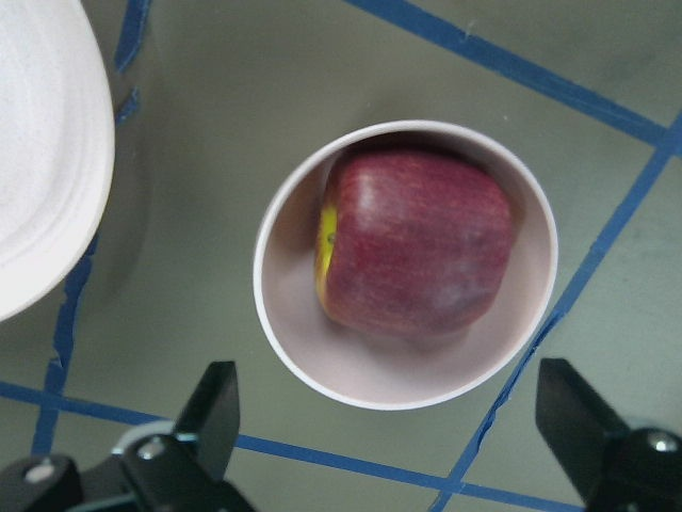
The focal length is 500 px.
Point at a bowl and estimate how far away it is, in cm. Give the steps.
Location: (360, 370)
Endpoints: (398, 120), (412, 407)
Apparent size = √((412 - 398)² + (407 - 120)²) = 287 px
True size ≈ 12.4 cm
Depth = focal length · true size / apparent size = 500 · 12.4 / 287 = 21.6 cm
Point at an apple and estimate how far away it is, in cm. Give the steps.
Location: (416, 229)
Endpoints: (317, 228), (508, 256)
Apparent size = √((508 - 317)² + (256 - 228)²) = 193 px
True size ≈ 7.6 cm
Depth = focal length · true size / apparent size = 500 · 7.6 / 193 = 19.7 cm
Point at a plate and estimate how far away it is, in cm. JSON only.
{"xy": [55, 98], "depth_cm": 19.9}
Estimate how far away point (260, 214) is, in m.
0.23
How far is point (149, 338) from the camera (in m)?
0.26
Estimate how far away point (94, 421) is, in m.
0.27
